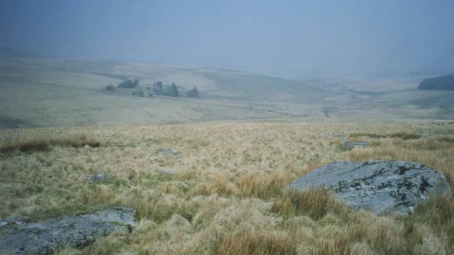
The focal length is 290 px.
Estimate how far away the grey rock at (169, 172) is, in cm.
556.6
